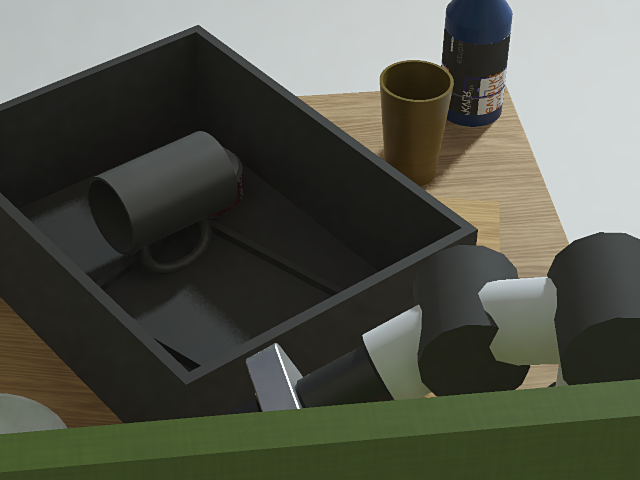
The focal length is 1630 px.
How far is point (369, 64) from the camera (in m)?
3.07
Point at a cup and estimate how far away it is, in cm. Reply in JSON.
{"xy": [414, 116], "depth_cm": 154.2}
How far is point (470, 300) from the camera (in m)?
1.11
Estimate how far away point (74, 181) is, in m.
1.59
